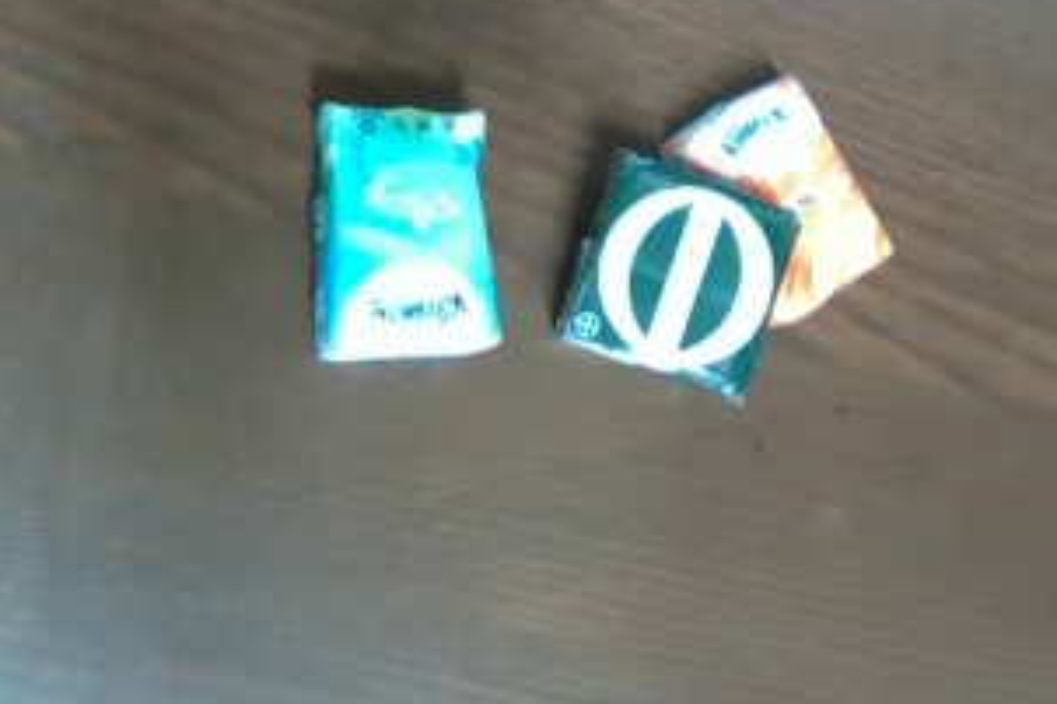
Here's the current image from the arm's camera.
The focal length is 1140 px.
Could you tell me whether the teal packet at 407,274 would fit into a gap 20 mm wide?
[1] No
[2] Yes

1

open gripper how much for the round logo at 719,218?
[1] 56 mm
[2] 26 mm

1

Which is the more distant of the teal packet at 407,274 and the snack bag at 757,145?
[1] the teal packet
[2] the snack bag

2

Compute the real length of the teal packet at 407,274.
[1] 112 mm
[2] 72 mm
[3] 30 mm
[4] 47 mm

2

